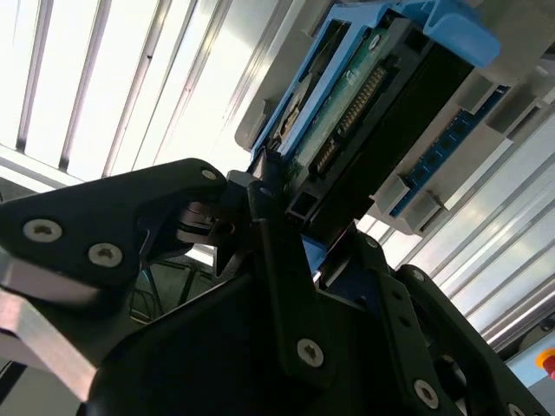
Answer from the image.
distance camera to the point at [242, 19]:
26.5 cm
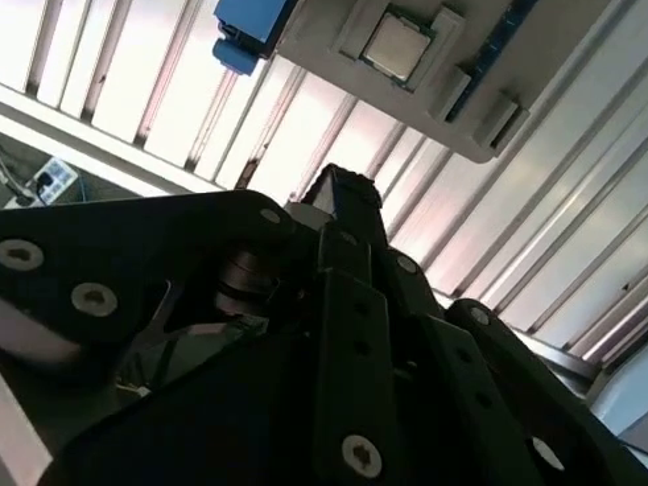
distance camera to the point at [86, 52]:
34.4 cm
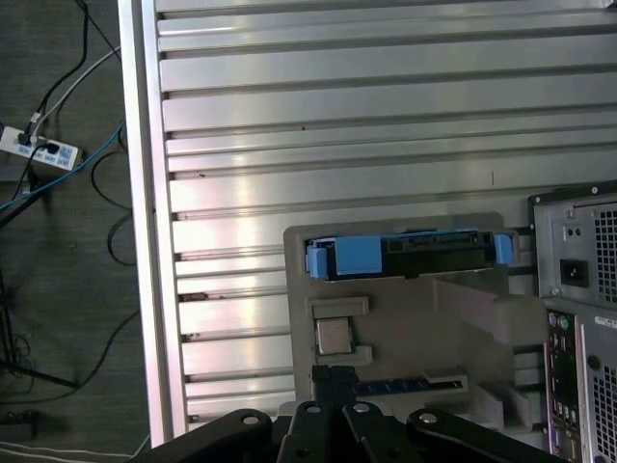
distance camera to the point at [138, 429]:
119.8 cm
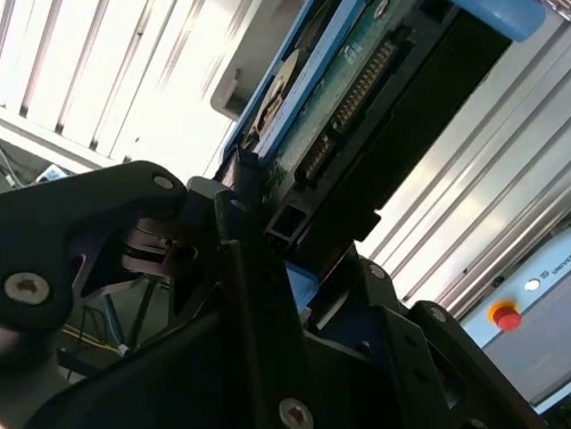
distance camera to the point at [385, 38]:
10.5 cm
